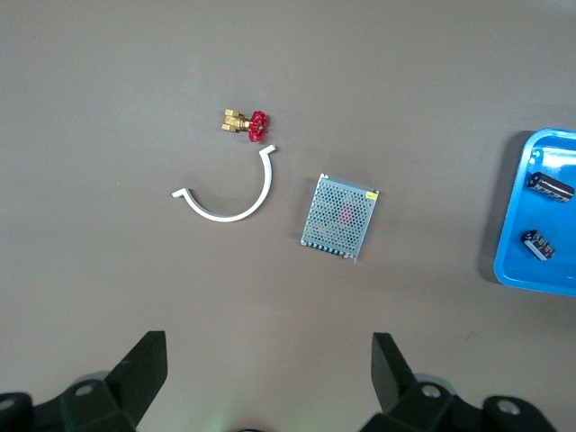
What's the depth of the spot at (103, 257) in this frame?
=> I'd estimate 26.1 inches.
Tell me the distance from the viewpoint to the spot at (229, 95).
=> The camera is 23.6 inches from the spot at (229, 95).
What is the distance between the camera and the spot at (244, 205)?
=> Its depth is about 24.8 inches.
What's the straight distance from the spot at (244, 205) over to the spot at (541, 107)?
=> Straight line: 20.6 inches.
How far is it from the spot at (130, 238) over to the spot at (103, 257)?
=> Just about 2.7 inches.
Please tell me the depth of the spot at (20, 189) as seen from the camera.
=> 25.7 inches.
